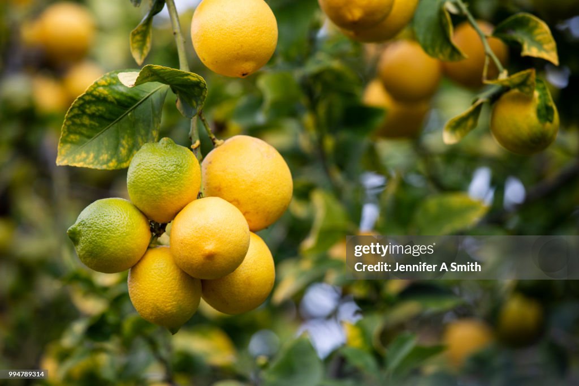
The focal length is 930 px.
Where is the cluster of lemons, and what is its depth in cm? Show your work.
Position in the image: (191, 230)
Edges: (99, 271), (292, 181)
Apparent size = √((292 - 99)² + (271 - 181)²) = 213 px
Real size ≈ 14.8 cm
Depth = focal length · real size / apparent size = 930 · 14.8 / 213 = 64.6 cm
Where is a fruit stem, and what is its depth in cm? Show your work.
Position in the image: (195, 139)
Edges: (193, 118), (198, 161)
Apparent size = √((198 - 193)² + (161 - 118)²) = 43 px
Real size ≈ 3.1 cm
Depth = focal length · real size / apparent size = 930 · 3.1 / 43 = 67.0 cm
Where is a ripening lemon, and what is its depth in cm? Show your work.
Position in the image: (249, 178)
Edges: (215, 148), (285, 211)
Apparent size = √((285 - 215)² + (211 - 148)²) = 94 px
Real size ≈ 6.9 cm
Depth = focal length · real size / apparent size = 930 · 6.9 / 94 = 68.3 cm
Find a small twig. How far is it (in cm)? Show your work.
Position in the image: (210, 130)
Edges: (199, 110), (218, 145)
Apparent size = √((218 - 199)² + (145 - 110)²) = 40 px
Real size ≈ 3.0 cm
Depth = focal length · real size / apparent size = 930 · 3.0 / 40 = 69.8 cm
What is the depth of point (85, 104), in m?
0.675
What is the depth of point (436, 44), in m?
0.809
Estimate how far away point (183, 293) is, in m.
0.651
